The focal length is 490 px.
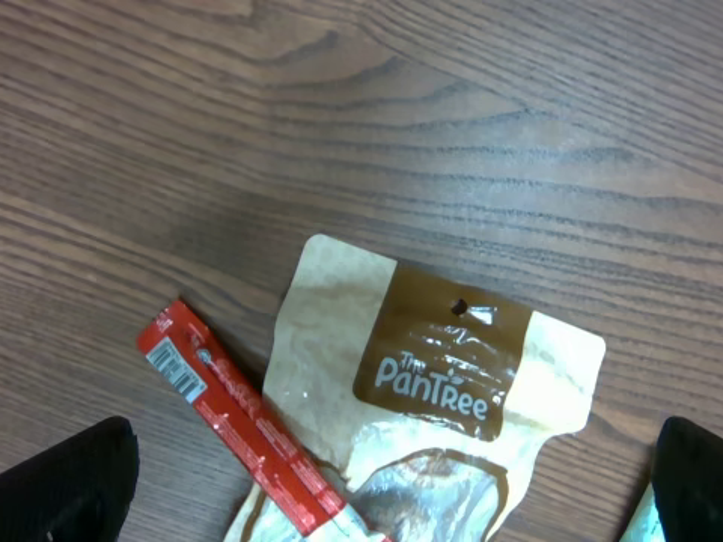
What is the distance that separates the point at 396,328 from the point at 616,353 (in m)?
0.114

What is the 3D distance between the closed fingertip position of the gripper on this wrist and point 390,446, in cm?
13.4

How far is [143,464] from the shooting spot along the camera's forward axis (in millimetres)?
255

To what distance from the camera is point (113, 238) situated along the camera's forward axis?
0.776 ft

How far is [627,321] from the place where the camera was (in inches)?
9.25

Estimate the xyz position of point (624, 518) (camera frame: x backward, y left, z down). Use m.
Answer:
(-0.253, -0.141, 0.133)

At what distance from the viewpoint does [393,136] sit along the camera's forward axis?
22.5 cm

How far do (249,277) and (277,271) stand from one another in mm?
14

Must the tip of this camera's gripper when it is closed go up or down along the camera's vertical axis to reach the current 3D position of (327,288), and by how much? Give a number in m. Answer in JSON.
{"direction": "up", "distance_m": 0.026}

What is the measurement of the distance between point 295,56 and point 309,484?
193 millimetres

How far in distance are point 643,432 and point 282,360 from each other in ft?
0.618

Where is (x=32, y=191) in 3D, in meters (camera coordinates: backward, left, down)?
(-0.234, 0.153, -0.037)

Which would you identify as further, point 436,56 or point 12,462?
point 12,462

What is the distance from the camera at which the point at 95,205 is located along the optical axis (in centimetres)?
23.4

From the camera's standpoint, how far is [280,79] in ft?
0.730

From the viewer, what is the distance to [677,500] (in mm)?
77

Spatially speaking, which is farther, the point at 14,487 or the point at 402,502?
the point at 402,502

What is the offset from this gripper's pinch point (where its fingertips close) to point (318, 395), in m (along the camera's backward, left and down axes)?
(-0.130, 0.024, 0.023)

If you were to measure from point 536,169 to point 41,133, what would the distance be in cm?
22.9

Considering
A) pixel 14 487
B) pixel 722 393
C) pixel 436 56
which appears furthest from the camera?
pixel 722 393

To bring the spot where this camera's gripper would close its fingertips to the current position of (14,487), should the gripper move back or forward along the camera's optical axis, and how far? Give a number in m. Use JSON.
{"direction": "back", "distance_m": 0.025}

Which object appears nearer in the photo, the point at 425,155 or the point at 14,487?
the point at 14,487

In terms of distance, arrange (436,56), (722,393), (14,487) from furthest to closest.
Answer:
(722,393) > (436,56) > (14,487)

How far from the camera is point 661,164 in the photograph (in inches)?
8.76

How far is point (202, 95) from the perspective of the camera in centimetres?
22.5

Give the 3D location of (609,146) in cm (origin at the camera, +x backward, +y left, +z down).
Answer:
(-22.2, -11.6, -5.8)

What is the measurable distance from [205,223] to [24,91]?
3.88 inches
